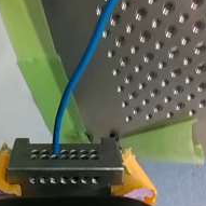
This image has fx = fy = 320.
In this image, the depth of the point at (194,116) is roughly 13.1 inches.
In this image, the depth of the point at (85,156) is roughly 5.1 inches.
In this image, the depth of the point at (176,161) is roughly 14.4 inches.
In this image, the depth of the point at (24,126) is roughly 14.8 inches.
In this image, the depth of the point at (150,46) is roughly 11.2 inches.
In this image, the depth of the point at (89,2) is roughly 10.4 inches.
